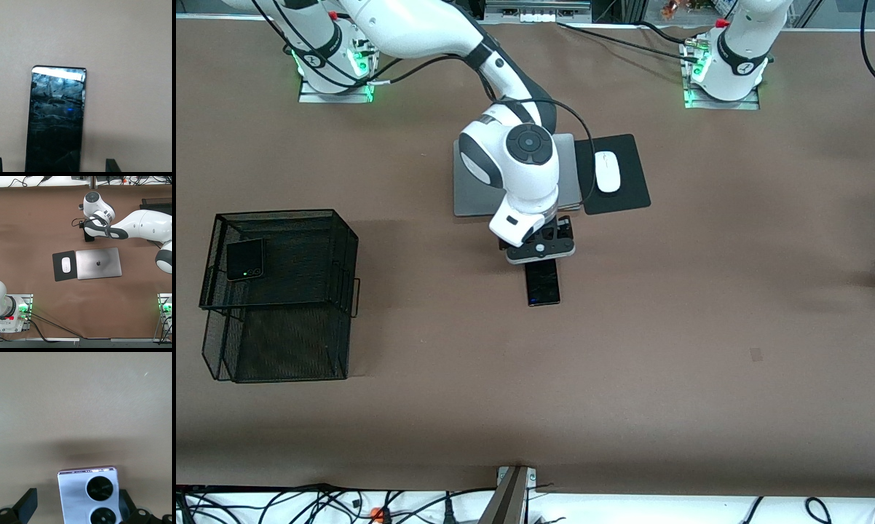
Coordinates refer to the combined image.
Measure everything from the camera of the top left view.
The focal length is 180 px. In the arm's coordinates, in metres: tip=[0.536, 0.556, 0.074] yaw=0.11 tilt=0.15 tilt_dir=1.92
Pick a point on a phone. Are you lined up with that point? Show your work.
Phone: at (55, 134)
Where the gripper would land: (59, 147)
Offset right in the image ≈ -0.004 m
Offset up in the image ≈ 0.016 m
Image right, in the arm's axes = (cos(yaw), sin(yaw)) = (cos(0.11), sin(0.11)) = (0.994, 0.110)
Image up, in the arm's axes = (-sin(yaw), cos(yaw)) = (-0.110, 0.994)
Move = offset right · image right + offset up · image up = -0.004 · (0.994, 0.110) + 0.016 · (-0.110, 0.994) = (-0.006, 0.015) m
Target = tip + move = (0.536, 0.556) + (-0.006, 0.015) = (0.530, 0.571) m
Length of the move = √((-0.006)² + 0.015²) = 0.016 m
Lined up (within 0.02 m)? 0.016 < 0.02, so yes
